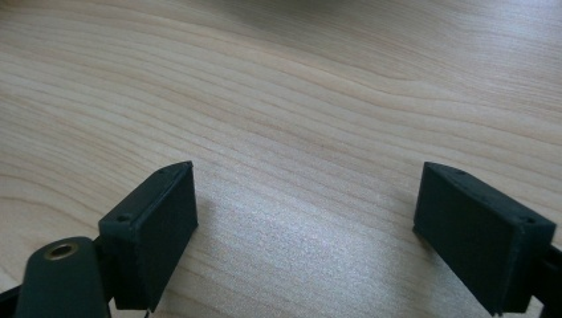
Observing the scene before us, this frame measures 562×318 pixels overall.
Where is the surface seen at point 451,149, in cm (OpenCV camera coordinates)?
(7.1, -0.4, 11.9)

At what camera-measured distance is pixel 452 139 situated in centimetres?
12.1

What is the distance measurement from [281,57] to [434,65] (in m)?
0.075

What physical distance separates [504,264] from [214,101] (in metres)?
0.116

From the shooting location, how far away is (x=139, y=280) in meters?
0.061

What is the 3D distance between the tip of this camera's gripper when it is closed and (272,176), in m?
0.012

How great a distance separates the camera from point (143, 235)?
2.37 inches

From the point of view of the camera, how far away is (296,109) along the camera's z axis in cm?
12.9

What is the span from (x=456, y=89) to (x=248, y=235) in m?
0.115

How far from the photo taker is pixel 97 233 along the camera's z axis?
103mm

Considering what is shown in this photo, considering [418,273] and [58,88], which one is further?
[58,88]

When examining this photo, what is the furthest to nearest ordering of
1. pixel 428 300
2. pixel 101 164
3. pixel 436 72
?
pixel 436 72 → pixel 101 164 → pixel 428 300

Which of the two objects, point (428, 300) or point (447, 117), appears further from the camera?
point (447, 117)

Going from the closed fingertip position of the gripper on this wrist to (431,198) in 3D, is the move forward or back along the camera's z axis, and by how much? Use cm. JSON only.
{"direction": "back", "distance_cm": 3.1}

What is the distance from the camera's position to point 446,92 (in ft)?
0.436

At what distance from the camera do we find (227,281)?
96 mm

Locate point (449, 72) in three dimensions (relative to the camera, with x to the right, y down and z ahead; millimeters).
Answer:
(82, -42, 139)

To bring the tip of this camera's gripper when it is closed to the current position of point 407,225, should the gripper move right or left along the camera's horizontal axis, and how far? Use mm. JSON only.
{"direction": "right", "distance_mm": 37}

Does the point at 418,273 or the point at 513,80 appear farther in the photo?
the point at 513,80

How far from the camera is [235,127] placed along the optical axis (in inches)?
4.91

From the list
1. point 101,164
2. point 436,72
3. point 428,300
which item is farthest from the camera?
point 436,72

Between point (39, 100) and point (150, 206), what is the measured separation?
114 mm

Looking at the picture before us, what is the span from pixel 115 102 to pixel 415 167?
0.134 metres

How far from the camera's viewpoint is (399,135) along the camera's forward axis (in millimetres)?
122

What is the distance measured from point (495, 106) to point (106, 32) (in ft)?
0.648

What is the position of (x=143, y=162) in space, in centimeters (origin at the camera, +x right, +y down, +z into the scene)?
(-5.6, 0.2, 11.7)

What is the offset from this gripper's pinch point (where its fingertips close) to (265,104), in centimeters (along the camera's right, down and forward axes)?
(-1.5, -3.1, 1.8)
